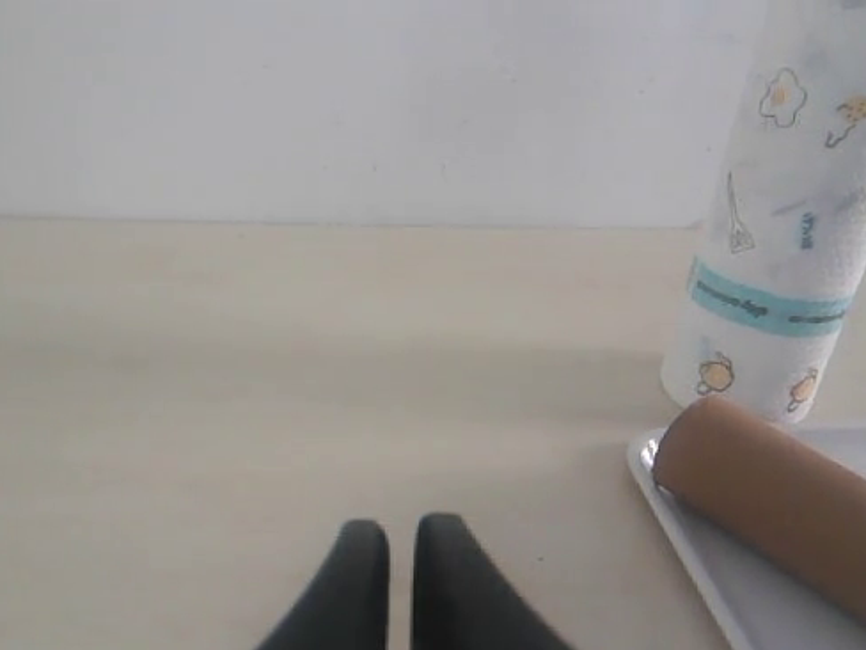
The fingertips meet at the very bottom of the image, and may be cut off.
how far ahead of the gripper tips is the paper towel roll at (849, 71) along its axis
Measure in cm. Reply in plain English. The forward distance from the fingertips along the approach axis to the paper towel roll at (849, 71) is 30.1 cm.
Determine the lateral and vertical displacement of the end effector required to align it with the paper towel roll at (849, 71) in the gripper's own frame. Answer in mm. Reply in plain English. In the gripper's own frame, pointing the fingers straight at the paper towel roll at (849, 71) calls for a shift of 190 mm to the right and 65 mm up.
